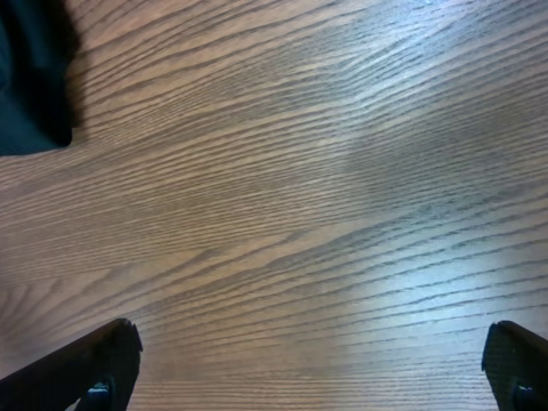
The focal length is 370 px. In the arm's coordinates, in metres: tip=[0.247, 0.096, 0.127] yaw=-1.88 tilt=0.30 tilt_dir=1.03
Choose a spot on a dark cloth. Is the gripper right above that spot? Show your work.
Dark cloth: at (11, 40)
Spot straight below the gripper: (380, 184)
Gap right in the image: about -0.252 m
Gap up in the image: about 0.082 m
Image right, in the arm's axes = (cos(yaw), sin(yaw)) = (cos(-1.88), sin(-1.88)) = (-0.304, -0.953)
Image up, in the arm's axes = (-sin(yaw), cos(yaw)) = (0.953, -0.304)
Move = gap right * image right + gap up * image up = -0.252 * (-0.304, -0.953) + 0.082 * (0.953, -0.304) = (0.155, 0.215) m
New position = tip + move = (0.247, 0.096) + (0.155, 0.215) = (0.402, 0.311) m
Distance to move = sqrt(0.155^2 + 0.215^2) = 0.265 m
Lined up (within 0.02 m)? 0.265 >= 0.02, so no
